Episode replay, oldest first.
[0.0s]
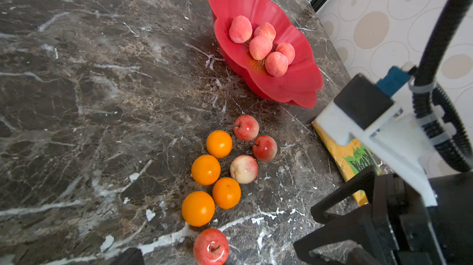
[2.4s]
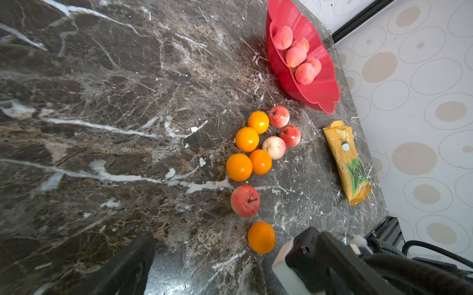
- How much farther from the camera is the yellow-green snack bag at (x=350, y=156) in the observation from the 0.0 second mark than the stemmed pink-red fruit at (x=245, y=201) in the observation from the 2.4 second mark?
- 23.5 cm.
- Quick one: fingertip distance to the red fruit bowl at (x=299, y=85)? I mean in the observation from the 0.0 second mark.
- Approx. 38.1 cm.
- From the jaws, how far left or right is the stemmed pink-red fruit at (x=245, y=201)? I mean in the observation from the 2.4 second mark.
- Right: 1.3 cm.
